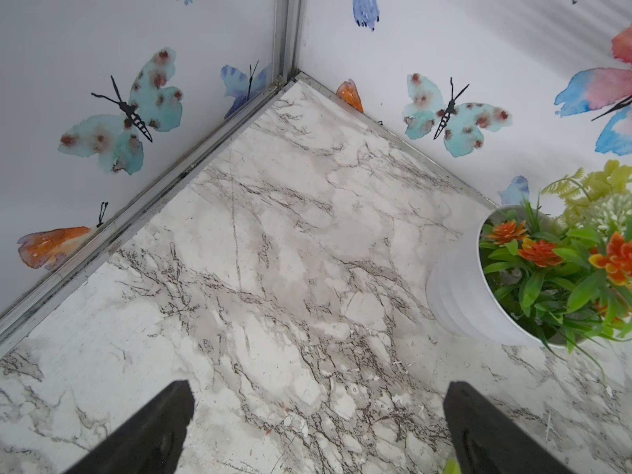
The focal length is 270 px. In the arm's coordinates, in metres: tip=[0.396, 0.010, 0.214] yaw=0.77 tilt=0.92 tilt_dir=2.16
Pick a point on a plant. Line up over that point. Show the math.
Plant: pixel (467, 295)
Going straight down, the gripper lands at: (271, 379)
Error right in the picture ≈ 0.172 m
Error up in the picture ≈ 0.067 m
Picture right, in the arm's axes = (cos(yaw), sin(yaw)) = (cos(0.77), sin(0.77)) = (0.718, 0.696)
Picture up, in the arm's axes = (-sin(yaw), cos(yaw)) = (-0.696, 0.718)
Move = error right * picture right + error up * picture up = 0.172 * (0.718, 0.696) + 0.067 * (-0.696, 0.718) = (0.077, 0.168) m
Goal = tip + move = (0.396, 0.010) + (0.077, 0.168) = (0.473, 0.178) m
Length of the move = sqrt(0.077^2 + 0.168^2) = 0.185 m
Lined up before the move (within 0.02 m)? 0.185 >= 0.02, so no
